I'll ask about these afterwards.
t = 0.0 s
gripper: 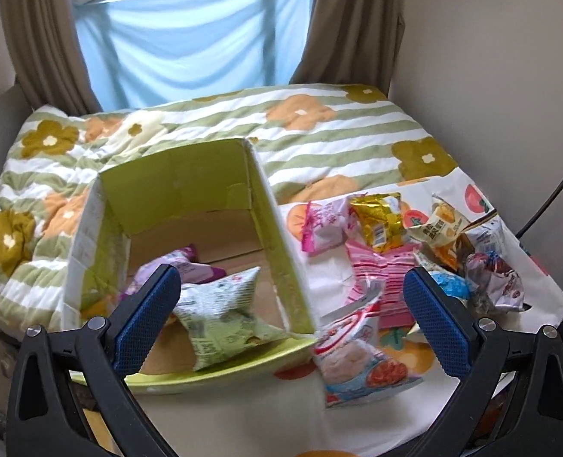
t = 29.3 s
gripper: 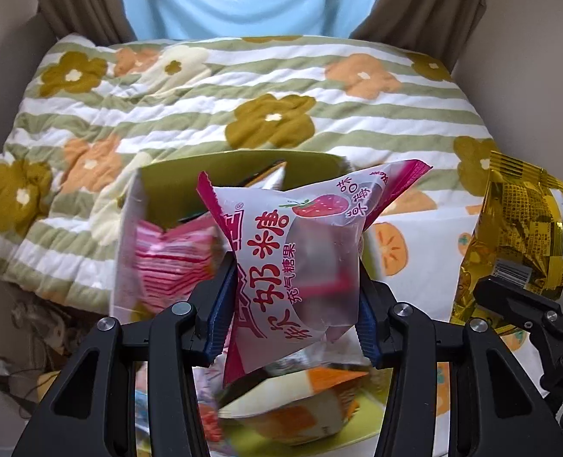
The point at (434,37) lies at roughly 92.0 cm from the camera.
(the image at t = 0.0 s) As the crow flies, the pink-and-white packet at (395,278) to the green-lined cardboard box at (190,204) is 33.5 cm.
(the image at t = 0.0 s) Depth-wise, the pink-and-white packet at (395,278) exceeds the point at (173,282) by 19.9 cm.
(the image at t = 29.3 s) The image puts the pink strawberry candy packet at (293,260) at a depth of 9.4 cm.
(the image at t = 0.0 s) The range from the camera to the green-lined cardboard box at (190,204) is 42.7 cm.
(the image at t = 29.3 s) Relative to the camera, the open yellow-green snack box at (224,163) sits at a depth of 29.6 cm.
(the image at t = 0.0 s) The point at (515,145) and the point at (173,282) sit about 109.1 cm from each other.
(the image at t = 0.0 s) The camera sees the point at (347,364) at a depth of 23.7 cm.
